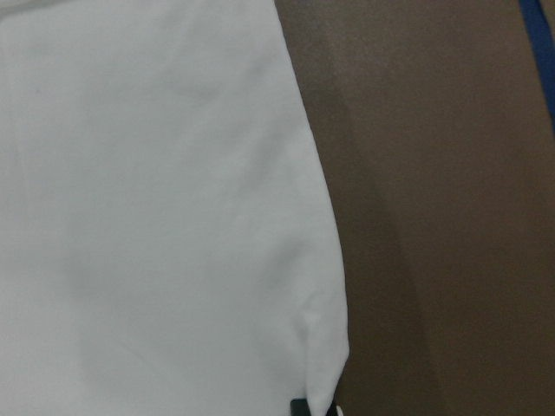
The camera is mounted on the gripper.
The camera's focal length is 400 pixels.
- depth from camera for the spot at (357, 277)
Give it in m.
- 0.170 m
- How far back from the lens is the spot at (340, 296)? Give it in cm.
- 16.0 cm
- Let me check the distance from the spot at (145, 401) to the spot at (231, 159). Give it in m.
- 0.110 m
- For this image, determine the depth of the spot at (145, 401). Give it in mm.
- 170 mm
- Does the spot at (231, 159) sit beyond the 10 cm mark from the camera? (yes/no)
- yes
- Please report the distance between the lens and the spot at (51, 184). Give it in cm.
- 18.3 cm
